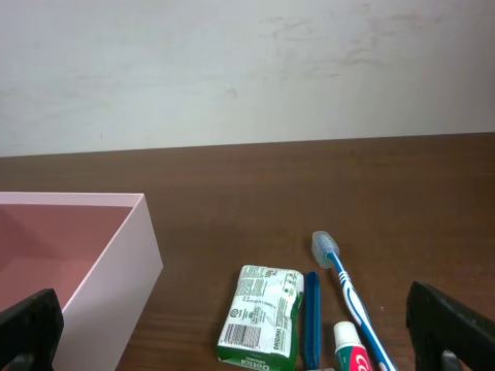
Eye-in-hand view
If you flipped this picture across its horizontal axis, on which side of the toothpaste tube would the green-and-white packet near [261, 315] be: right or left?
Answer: left
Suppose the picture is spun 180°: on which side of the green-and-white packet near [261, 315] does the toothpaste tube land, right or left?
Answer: left
